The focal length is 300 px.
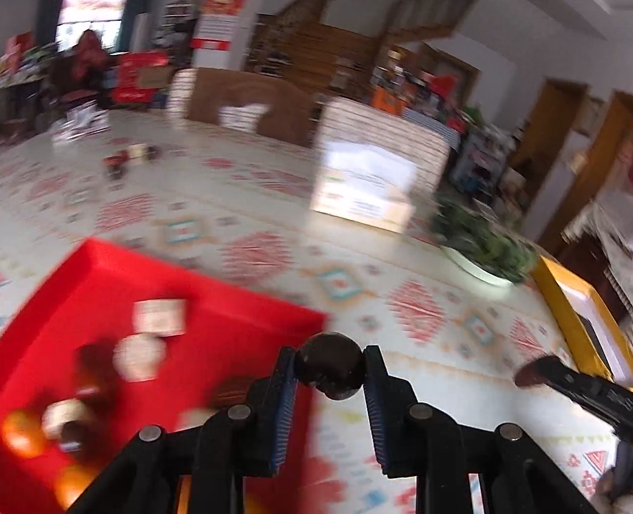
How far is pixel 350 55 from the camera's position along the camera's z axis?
10.837 ft

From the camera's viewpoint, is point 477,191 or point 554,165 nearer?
point 554,165

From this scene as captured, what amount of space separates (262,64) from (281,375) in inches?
152.69

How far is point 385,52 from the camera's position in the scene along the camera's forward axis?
2.358 meters

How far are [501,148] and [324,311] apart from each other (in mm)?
4048

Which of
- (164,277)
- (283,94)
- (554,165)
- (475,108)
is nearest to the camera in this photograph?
(164,277)

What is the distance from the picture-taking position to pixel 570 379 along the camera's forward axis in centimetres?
16.8

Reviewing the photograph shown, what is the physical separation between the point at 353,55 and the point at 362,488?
14.006ft

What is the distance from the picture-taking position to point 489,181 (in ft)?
11.209

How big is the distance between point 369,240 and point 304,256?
0.367 ft

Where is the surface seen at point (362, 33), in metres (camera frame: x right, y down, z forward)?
(0.673, -3.590, 3.748)

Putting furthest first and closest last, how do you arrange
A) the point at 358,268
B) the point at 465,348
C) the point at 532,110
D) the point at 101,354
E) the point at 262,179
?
the point at 532,110
the point at 262,179
the point at 358,268
the point at 465,348
the point at 101,354

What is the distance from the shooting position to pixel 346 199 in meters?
0.405

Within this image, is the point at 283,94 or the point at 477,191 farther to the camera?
the point at 477,191

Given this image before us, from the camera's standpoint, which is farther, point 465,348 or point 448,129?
point 448,129

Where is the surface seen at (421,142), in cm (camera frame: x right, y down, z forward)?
(32.5, -36.6, 85.6)

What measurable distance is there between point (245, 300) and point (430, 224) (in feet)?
1.154

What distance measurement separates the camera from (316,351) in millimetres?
113

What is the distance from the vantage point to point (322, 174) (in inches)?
15.66

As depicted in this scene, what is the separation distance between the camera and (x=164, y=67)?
1957 millimetres

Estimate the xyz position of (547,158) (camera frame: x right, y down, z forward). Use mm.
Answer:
(2548, -1165, 2468)

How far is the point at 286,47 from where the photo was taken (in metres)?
3.302

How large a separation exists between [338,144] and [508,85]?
497.0 centimetres
